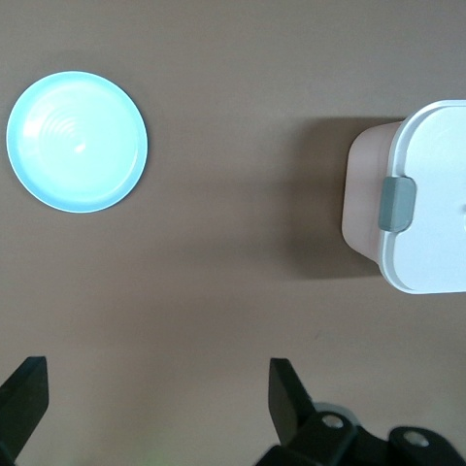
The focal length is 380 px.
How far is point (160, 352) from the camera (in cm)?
61.4
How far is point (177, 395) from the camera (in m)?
0.636
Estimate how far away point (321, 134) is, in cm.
56.9
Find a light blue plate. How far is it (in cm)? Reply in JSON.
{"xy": [76, 131], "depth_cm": 51.4}
